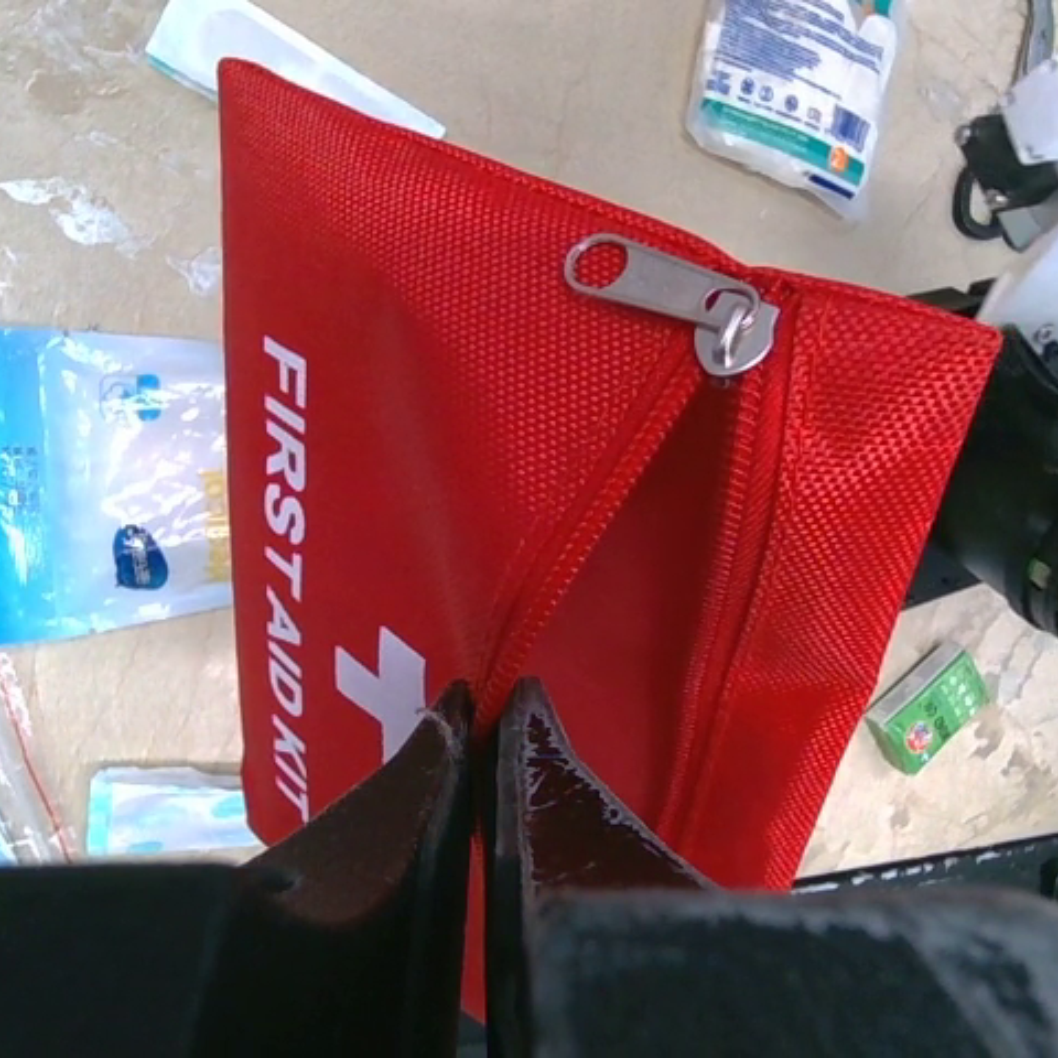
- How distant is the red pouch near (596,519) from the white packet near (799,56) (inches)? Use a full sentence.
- The vector from the white packet near (799,56) to the red pouch near (596,519) has a length of 12 in.
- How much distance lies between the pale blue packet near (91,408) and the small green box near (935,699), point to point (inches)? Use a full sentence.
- The 3D distance between the pale blue packet near (91,408) and the small green box near (935,699) comes to 15 in.
